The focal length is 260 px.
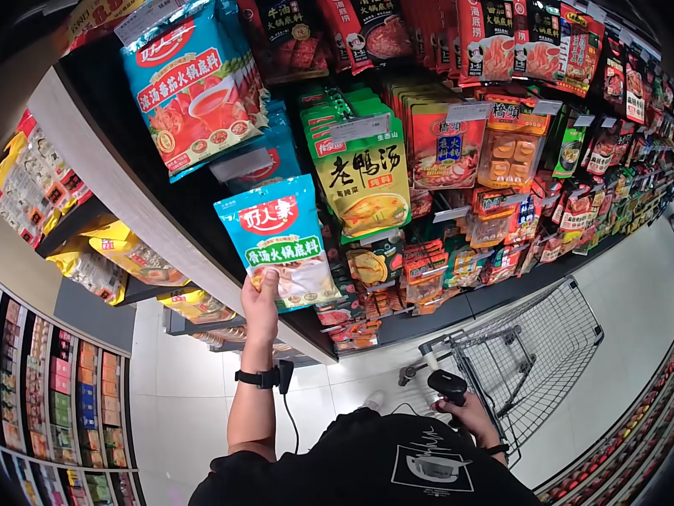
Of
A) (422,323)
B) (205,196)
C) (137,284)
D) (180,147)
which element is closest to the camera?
(180,147)

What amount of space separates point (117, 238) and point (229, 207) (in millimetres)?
239

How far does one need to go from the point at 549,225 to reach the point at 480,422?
1.09 meters

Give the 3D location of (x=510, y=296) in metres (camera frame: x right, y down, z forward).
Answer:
(1.194, 0.294, 1.475)

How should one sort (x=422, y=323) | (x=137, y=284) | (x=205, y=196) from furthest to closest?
(x=422, y=323) > (x=137, y=284) > (x=205, y=196)

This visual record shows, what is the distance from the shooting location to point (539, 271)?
1433 mm

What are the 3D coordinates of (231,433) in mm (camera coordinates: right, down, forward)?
(-203, 348, 378)

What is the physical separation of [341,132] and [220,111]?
7.29 inches

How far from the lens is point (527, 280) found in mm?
1461

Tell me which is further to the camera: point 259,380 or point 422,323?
point 422,323

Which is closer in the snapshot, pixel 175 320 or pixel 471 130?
pixel 471 130

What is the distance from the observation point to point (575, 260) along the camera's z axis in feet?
4.81

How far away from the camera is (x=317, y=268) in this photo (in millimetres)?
449

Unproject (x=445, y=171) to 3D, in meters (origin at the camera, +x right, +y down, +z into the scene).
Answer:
(0.260, -0.195, 0.563)

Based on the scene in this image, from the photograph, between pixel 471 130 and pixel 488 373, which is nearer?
pixel 471 130

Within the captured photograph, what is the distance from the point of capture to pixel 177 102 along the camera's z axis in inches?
9.94

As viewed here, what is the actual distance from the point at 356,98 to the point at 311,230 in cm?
32.9

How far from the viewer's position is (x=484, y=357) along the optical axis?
1.04 m

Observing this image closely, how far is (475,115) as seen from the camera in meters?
0.37

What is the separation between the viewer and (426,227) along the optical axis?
112.9 cm

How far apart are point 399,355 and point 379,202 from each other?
130.9cm

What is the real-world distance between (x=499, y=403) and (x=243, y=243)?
1276 mm

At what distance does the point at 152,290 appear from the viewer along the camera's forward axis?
562mm
